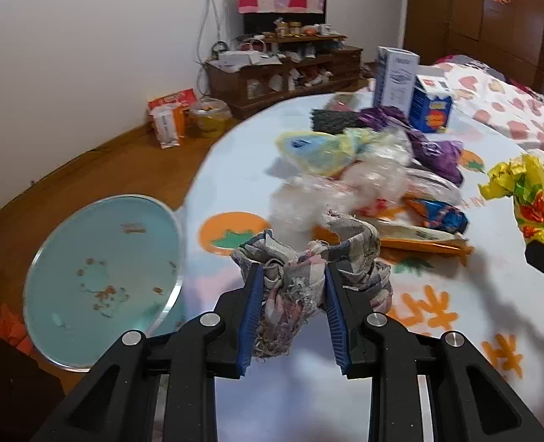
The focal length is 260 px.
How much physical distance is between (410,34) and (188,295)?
184.19 inches

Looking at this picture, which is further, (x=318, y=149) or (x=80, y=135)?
(x=80, y=135)

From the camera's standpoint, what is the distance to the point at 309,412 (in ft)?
0.417

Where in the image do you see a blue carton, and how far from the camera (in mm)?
[430, 106], 339 mm

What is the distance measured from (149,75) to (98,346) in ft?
6.251

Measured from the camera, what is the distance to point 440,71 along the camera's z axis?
1.079 ft

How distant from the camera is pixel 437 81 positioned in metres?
0.328

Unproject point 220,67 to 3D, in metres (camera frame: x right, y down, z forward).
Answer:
(-0.392, -1.096, 1.644)

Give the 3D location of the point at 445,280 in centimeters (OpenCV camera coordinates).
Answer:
(14.7, 5.4, 18.5)

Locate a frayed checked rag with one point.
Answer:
[309,267]

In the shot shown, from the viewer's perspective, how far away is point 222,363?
66 mm

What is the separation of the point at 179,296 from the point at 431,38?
4419mm

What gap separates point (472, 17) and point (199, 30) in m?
3.208

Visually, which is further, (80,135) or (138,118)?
(138,118)

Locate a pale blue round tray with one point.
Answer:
(101, 280)

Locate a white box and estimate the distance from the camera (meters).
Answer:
(396,75), 0.319 meters

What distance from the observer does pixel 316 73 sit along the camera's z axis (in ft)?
6.709

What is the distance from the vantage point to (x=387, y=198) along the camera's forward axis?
20.0cm

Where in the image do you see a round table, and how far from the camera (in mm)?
(292, 394), 136 mm

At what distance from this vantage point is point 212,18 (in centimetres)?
155.9

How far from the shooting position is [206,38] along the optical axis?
1.649 m

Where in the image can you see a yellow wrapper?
(526, 194)

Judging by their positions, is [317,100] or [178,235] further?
[317,100]
